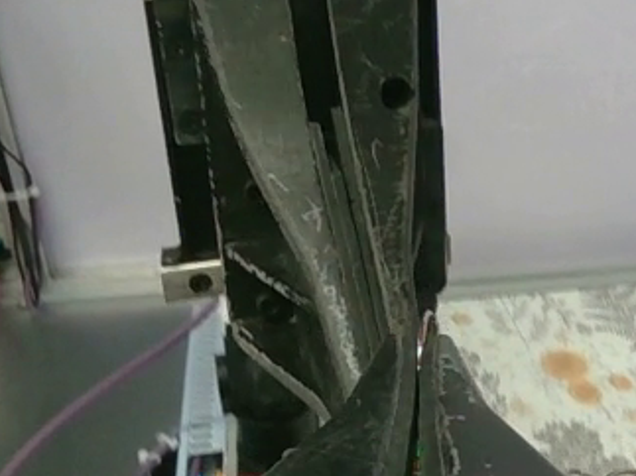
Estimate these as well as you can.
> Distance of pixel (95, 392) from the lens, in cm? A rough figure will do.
79 cm.
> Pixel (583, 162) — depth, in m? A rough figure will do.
0.93 m.
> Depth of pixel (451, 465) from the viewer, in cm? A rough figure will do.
9 cm.
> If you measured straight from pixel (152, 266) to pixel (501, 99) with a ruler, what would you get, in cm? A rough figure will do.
42 cm.
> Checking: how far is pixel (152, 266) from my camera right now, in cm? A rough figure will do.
96 cm.
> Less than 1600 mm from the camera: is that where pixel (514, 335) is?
Yep.
